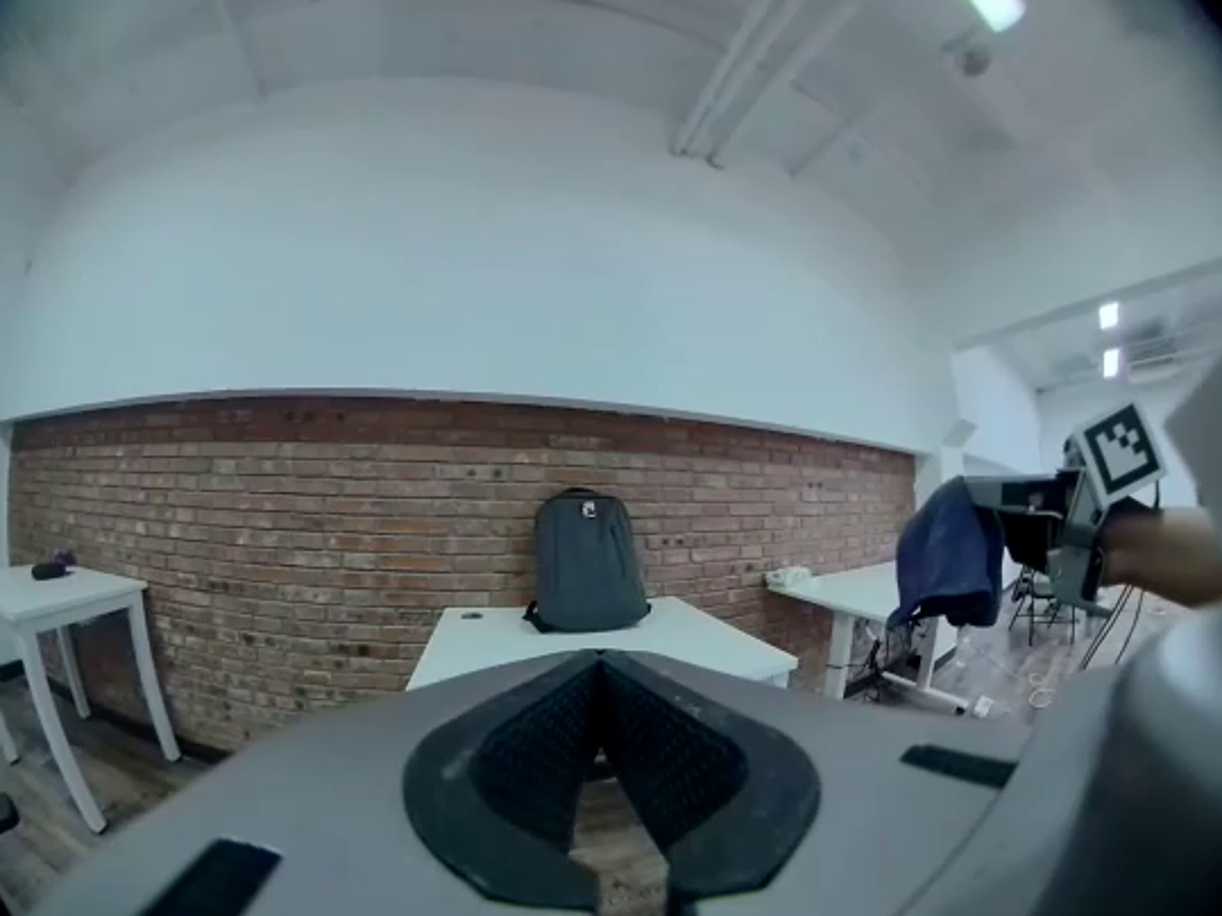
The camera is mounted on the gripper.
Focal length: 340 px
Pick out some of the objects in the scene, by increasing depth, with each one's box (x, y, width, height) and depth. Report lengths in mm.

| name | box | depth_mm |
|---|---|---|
| small white table | [408, 599, 390, 90] | 774 |
| dark gray backpack | [524, 487, 127, 146] | 868 |
| small white table | [769, 562, 195, 145] | 1042 |

